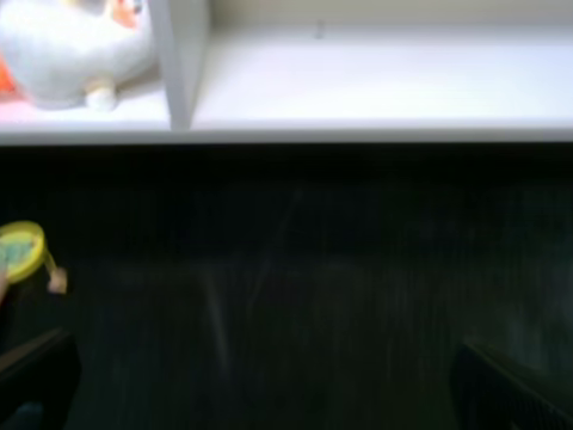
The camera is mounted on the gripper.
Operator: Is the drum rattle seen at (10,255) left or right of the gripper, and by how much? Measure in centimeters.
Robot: left: 19.3
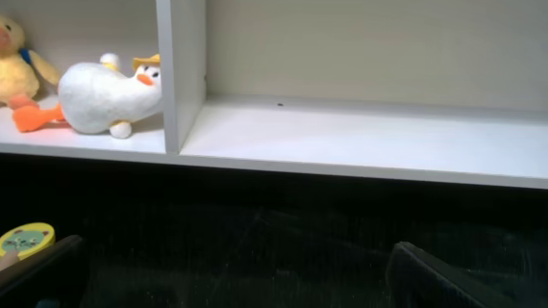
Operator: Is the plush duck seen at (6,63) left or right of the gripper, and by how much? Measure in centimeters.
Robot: left: 29.1
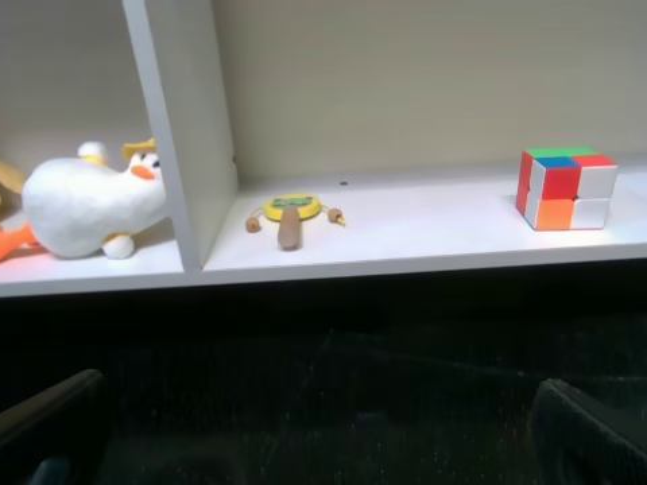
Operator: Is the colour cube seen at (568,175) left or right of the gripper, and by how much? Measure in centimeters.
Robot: right: 16.7
